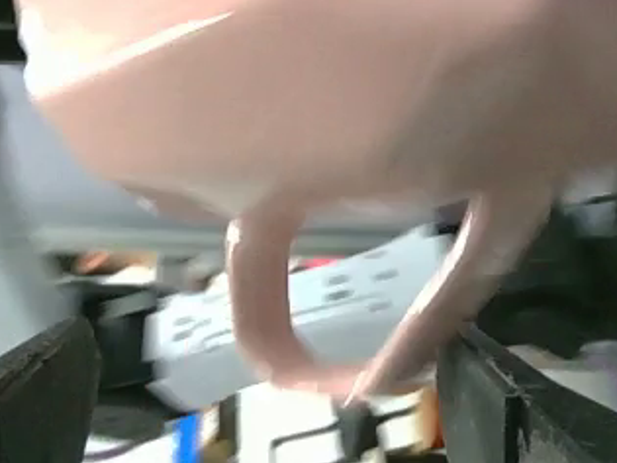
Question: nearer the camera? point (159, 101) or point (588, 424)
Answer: point (588, 424)

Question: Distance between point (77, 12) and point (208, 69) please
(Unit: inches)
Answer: 1.2

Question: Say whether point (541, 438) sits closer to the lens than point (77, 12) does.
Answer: yes

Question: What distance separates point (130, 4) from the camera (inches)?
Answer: 4.3

